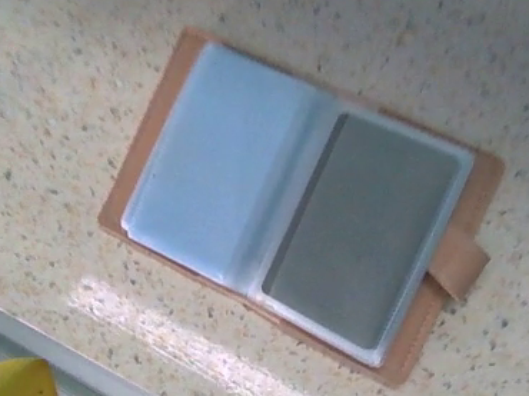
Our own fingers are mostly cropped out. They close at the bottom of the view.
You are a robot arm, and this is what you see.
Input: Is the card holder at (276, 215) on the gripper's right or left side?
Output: left
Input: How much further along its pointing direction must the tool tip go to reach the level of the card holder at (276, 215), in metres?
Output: 0.142
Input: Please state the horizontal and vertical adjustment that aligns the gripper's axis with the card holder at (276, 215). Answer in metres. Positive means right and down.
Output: [-0.013, 0.049]
